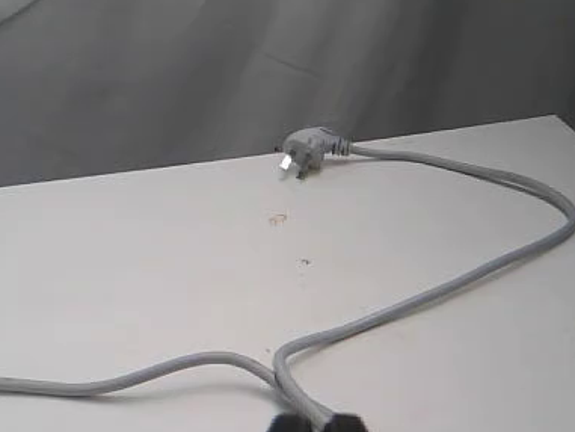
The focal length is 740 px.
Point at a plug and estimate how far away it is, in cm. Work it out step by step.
Location: (305, 147)
Opposite edges: (279, 164), (337, 134)
Span in pixels = sqrt((337 - 279)^2 + (164 - 134)^2) = 65 px
True span ≈ 5.6 cm
Depth = focal length * true span / span in pixels = 740 * 5.6 / 65 = 63.8 cm
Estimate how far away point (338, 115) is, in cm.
96.3
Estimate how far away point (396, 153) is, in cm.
65.4
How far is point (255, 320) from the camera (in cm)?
45.6
